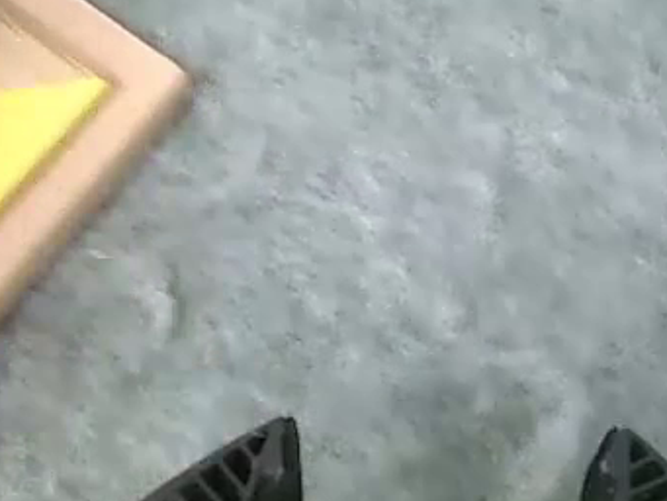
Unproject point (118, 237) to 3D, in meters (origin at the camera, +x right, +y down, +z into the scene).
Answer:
(-0.048, -0.003, 0.201)

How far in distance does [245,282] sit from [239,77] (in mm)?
50

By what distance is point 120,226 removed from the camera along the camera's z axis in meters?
0.202

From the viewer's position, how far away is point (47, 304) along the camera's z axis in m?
0.197

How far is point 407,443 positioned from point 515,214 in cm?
5.7

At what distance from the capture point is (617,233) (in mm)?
201

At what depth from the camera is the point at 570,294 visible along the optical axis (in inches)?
7.74

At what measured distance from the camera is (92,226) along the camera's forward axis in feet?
0.662

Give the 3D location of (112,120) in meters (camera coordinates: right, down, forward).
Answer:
(-0.050, -0.029, 0.202)

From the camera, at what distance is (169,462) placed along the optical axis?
187mm

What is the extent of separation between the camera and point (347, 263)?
199 mm

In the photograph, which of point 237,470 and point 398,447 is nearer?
point 237,470

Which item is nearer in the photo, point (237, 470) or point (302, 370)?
point (237, 470)

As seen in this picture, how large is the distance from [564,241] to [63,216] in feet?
0.364

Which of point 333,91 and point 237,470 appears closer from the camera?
point 237,470

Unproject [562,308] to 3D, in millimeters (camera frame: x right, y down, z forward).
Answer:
(51, 13, 196)

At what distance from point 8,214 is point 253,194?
5.3 cm

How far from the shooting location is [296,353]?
193 millimetres

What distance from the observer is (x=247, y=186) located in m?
0.204

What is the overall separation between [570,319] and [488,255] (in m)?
0.023

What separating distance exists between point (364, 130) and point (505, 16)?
45 millimetres
